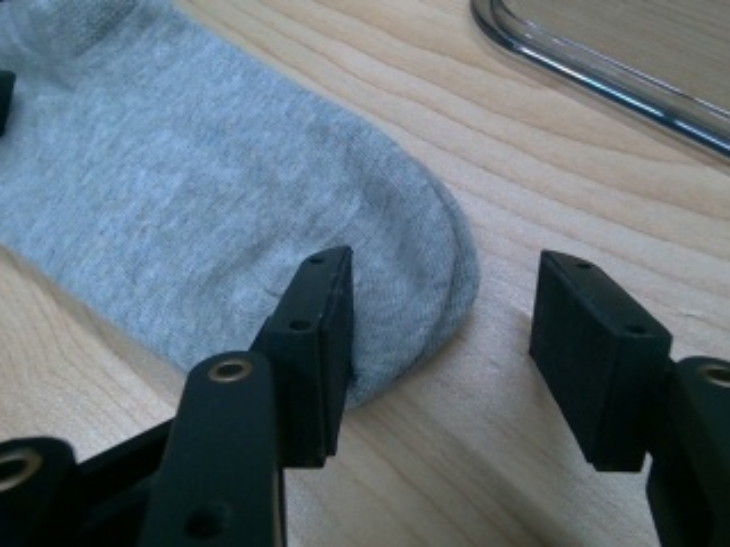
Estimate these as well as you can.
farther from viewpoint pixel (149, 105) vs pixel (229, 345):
pixel (149, 105)
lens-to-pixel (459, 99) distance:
6 inches
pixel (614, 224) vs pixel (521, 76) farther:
pixel (521, 76)
